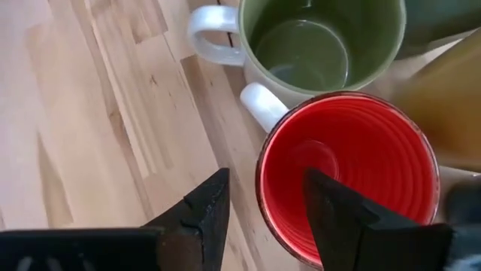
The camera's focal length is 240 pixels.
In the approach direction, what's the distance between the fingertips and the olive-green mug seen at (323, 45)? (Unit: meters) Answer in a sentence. The axial distance from the jaws to the olive-green mug seen at (323, 45) is 0.136 meters.
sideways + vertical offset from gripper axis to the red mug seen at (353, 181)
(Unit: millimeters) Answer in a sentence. Move the gripper 63 millimeters to the right and 30 millimeters down.
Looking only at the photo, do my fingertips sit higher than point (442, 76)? No.
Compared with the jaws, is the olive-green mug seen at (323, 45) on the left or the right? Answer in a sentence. For alignment with the olive-green mug seen at (323, 45), the direction of travel is right.
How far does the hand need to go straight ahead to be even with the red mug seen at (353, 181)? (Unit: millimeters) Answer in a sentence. The along-axis distance from the fingertips to the red mug seen at (353, 181) works out to 48 millimeters.
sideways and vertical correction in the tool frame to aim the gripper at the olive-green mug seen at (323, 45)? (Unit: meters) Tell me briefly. Move 0.059 meters to the right and 0.055 meters up.
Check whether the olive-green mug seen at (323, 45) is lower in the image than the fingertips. No.
